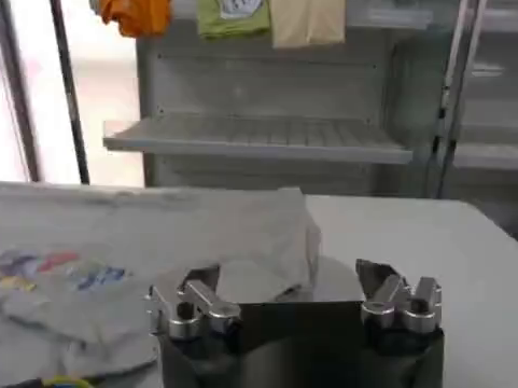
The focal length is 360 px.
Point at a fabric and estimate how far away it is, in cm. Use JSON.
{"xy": [307, 12], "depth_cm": 91.3}
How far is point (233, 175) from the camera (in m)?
1.442
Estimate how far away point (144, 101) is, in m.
1.376
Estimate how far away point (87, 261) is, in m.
0.345
